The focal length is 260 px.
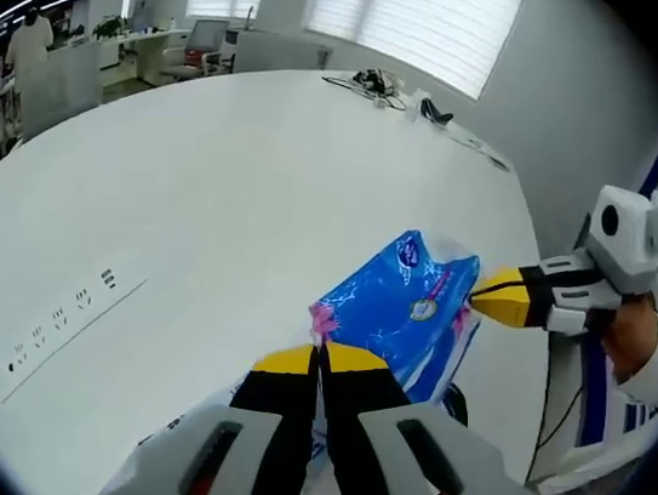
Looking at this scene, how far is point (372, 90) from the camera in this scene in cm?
107.2

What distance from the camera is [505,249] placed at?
0.489 metres

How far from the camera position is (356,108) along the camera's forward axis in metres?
0.774

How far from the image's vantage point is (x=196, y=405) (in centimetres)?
16.8

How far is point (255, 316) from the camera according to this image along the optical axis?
9.59 inches

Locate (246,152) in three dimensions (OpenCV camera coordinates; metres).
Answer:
(-0.147, -0.169, 0.418)

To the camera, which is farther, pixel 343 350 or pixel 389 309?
pixel 389 309

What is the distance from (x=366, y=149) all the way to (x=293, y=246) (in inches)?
14.23

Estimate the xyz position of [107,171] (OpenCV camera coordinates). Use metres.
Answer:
(-0.363, -0.117, 0.286)

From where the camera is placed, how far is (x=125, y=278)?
0.211 meters

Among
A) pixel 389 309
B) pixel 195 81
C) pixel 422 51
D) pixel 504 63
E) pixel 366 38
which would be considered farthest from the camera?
pixel 366 38

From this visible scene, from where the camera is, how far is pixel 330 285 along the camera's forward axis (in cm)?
29.6

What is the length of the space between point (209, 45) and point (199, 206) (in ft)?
8.551

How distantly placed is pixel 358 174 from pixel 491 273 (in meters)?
0.324

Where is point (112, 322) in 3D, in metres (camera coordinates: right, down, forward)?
(-0.215, 0.080, 0.178)

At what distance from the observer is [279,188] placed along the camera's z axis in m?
0.380

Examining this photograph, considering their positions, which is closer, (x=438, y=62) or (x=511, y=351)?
(x=511, y=351)

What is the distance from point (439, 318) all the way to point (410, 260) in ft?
0.157

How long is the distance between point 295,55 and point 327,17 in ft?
3.824

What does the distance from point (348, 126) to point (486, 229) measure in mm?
441

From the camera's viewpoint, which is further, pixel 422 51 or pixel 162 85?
pixel 162 85

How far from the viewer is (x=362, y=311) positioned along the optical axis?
14.3 centimetres

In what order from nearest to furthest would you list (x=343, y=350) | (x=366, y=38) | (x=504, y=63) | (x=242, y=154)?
(x=343, y=350) < (x=242, y=154) < (x=504, y=63) < (x=366, y=38)
